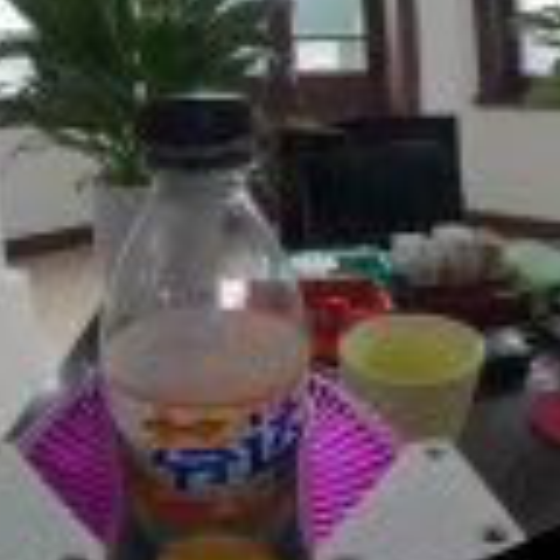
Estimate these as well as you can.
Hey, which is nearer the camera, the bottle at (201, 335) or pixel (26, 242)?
The bottle at (201, 335) is nearer the lens.
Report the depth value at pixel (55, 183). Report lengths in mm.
Pixel (55, 183) sits about 3029 mm away.
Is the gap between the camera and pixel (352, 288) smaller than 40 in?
yes
